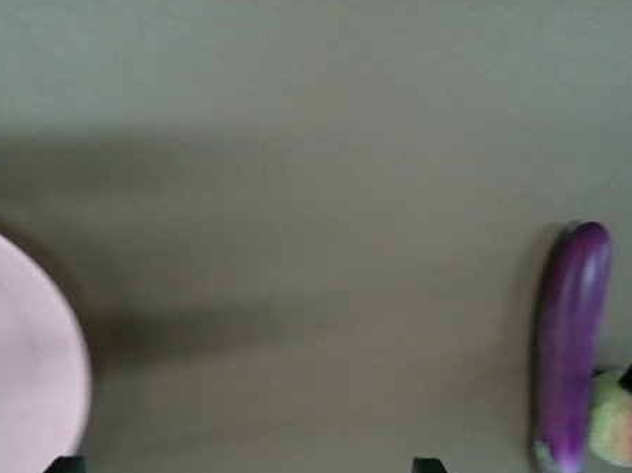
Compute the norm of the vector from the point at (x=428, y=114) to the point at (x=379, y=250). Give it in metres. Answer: 0.089
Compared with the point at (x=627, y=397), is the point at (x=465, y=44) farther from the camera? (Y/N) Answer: N
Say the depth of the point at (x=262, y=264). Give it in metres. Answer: 0.325
